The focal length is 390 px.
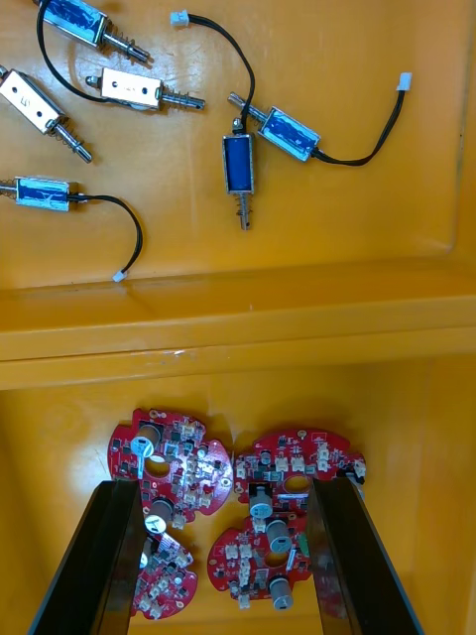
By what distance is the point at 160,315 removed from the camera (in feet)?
0.607

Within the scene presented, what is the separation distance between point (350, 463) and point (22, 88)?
297 mm

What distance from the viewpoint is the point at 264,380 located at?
26.0cm

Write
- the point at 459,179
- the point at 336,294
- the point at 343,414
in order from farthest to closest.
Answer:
the point at 343,414 → the point at 459,179 → the point at 336,294

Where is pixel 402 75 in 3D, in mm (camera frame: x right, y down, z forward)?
(90, -121, 200)

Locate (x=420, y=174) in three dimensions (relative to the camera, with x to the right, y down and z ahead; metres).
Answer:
(0.110, -0.076, 0.220)

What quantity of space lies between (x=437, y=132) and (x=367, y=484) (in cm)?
23.9

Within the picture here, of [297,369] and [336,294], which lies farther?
[297,369]

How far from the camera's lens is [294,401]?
10.42 inches

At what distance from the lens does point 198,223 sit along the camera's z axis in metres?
0.230

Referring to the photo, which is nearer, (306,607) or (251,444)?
(251,444)

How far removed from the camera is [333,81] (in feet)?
0.674

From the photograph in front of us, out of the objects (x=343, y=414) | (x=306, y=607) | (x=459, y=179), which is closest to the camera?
(x=459, y=179)

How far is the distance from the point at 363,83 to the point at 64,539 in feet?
1.255

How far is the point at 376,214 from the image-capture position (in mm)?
228

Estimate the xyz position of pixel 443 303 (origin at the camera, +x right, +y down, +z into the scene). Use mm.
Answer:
(98, -2, 176)

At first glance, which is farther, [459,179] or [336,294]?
[459,179]

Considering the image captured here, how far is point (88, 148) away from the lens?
0.218 meters

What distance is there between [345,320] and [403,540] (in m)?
0.229

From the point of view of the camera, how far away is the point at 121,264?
23.8cm

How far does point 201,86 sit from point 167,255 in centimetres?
9.4

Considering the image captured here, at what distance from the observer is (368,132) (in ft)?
0.700

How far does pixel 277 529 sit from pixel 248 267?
0.190 m
